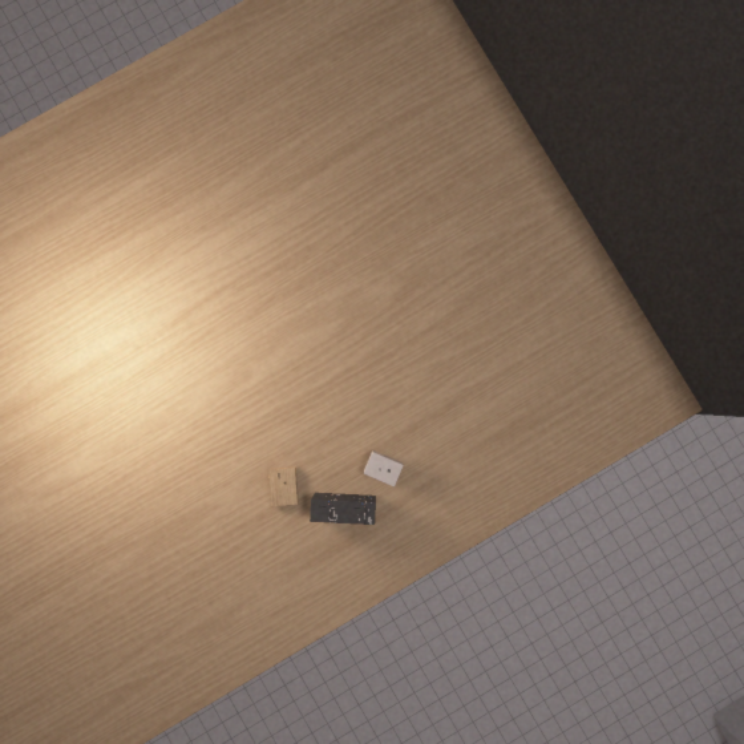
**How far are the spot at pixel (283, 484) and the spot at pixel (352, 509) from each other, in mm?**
Roughly 148 millimetres.

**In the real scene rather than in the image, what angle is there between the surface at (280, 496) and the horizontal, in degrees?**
Roughly 0°.

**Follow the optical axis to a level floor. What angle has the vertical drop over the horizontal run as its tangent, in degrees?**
Roughly 88°.

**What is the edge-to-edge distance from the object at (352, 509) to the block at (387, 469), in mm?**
Roughly 35 millimetres.

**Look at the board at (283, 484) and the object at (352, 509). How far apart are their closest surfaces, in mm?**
Roughly 30 millimetres.

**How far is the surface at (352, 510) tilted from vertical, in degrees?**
Roughly 90°.

